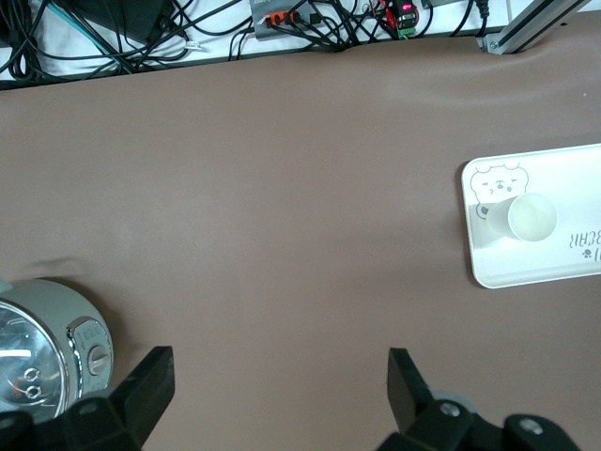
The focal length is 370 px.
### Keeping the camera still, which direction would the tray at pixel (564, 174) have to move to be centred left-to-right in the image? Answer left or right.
Left

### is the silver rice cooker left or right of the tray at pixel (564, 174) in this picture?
Left

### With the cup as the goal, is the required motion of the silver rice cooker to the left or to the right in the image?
Right

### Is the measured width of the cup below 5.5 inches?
Yes

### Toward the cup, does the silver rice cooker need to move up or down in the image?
Up

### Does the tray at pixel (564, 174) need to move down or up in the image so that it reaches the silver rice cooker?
Down

